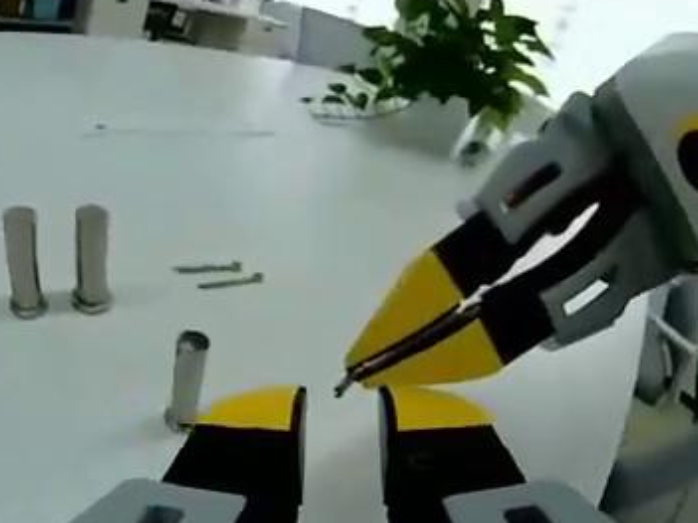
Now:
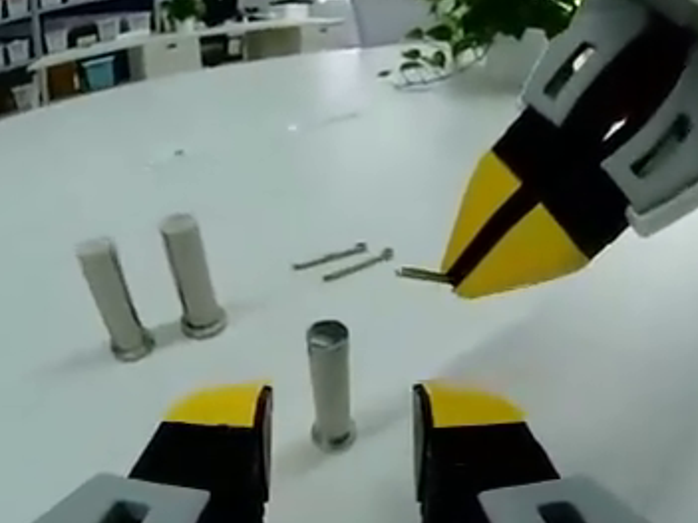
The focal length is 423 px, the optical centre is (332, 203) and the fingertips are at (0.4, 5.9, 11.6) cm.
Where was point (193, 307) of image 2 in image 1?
[88, 285]
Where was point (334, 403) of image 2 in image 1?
[187, 396]
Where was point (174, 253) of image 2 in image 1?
[81, 234]
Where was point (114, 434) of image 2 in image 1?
[1, 391]
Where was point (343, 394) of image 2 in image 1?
[195, 391]
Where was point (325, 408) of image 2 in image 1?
[179, 398]
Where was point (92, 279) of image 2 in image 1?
[10, 241]
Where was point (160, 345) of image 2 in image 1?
[51, 310]
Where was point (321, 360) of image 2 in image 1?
[185, 361]
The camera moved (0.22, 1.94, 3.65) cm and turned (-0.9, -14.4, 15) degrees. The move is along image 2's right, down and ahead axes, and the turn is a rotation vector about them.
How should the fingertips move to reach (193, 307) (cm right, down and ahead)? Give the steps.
In image 1: (88, 285)
Lens distortion: too large to triangulate
Depth by eye ≈ 20.2 cm
Right of the camera ≈ -7.1 cm
Down from the camera ≈ 5.3 cm
From the fingertips = (right, down, depth) - fingertips = (-7.1, 5.3, 20.2) - (0.4, 5.9, 11.6) = (-7.5, -0.6, 8.6) cm
Between the fingers? no
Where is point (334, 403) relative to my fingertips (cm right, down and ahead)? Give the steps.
In image 1: (187, 396)
Lens distortion: too large to triangulate
Depth by eye ≈ 13.9 cm
Right of the camera ≈ 0.0 cm
Down from the camera ≈ 7.1 cm
From the fingertips = (right, down, depth) - fingertips = (0.0, 7.1, 13.9) - (0.4, 5.9, 11.6) = (-0.4, 1.2, 2.3) cm
Between the fingers? no
